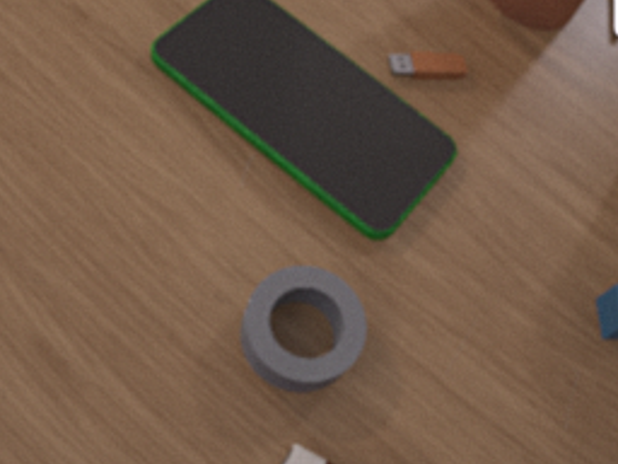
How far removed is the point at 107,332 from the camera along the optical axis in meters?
0.34

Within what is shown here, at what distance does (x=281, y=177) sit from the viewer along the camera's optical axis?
387mm

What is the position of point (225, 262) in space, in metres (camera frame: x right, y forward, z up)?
(-0.038, 0.362, -0.014)

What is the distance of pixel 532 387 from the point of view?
36.6cm

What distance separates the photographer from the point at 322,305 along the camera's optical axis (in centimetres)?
35.6

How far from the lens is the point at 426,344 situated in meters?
0.36

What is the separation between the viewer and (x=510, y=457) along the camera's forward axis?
1.144ft

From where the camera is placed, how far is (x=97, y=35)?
1.313 feet

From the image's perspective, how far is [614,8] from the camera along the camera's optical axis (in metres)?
0.48

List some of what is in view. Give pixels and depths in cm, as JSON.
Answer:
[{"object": "phone", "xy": [305, 107], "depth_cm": 39.7}, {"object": "plug", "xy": [428, 66], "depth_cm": 42.4}]
